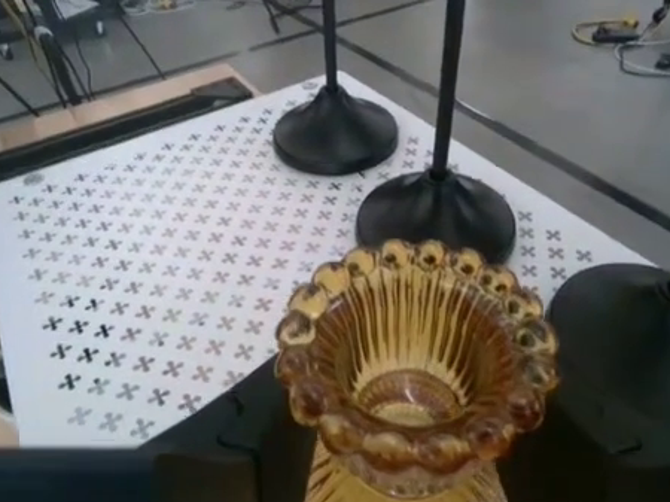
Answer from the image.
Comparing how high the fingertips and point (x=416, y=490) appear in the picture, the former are higher.
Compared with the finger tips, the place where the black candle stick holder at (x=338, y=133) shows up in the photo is higher.
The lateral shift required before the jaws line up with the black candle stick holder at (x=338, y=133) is 1.8 cm left.
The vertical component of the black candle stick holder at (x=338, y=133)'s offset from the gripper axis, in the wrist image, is 3.4 cm up.
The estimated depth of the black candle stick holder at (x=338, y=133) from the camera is 24.8 cm.
